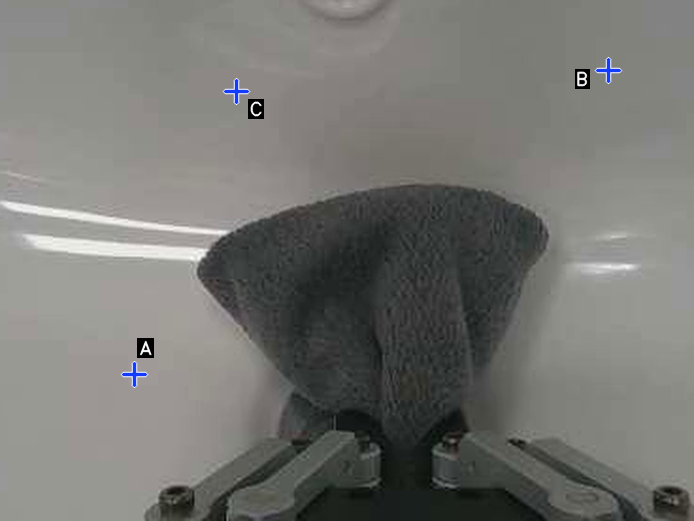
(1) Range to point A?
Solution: 245 millimetres
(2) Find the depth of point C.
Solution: 226 millimetres
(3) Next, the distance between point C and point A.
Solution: 99 millimetres
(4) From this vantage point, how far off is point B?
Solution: 200 millimetres
